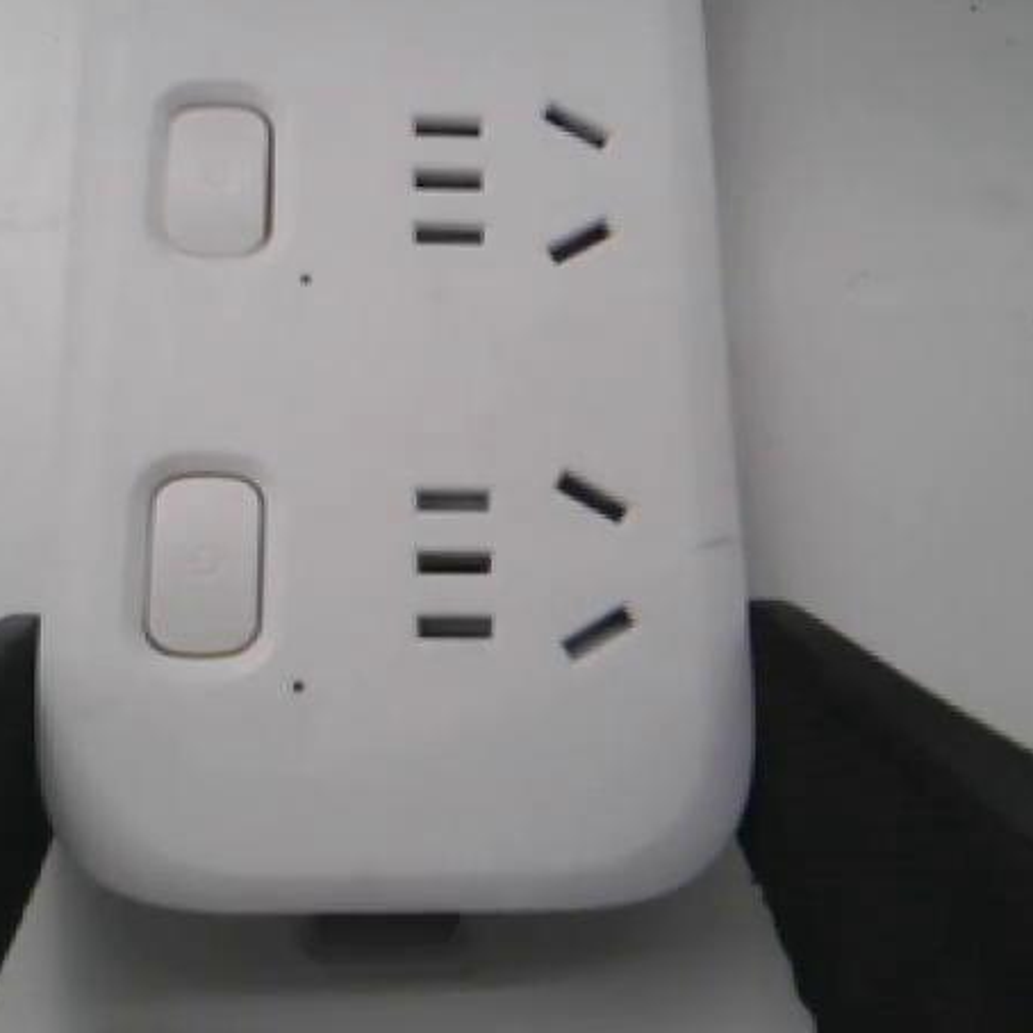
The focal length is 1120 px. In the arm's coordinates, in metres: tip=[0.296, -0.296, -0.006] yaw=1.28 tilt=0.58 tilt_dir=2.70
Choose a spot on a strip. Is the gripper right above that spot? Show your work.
Strip: pixel (387, 786)
Where the gripper would land: (398, 734)
Offset right in the picture: about -0.003 m
Offset up in the picture: about -0.004 m
Picture right, in the arm's axes = (cos(yaw), sin(yaw)) = (cos(1.28), sin(1.28)) = (0.287, 0.958)
Picture up, in the arm's axes = (-sin(yaw), cos(yaw)) = (-0.958, 0.287)
Move = offset right * picture right + offset up * picture up = -0.003 * (0.287, 0.958) + (-0.004) * (-0.958, 0.287) = (0.003, -0.004) m
Target = tip + move = (0.296, -0.296) + (0.003, -0.004) = (0.299, -0.300) m
Distance to move = sqrt(0.003^2 + (-0.004)^2) = 0.005 m
Lined up (within 0.02 m)? 0.005 < 0.02, so yes
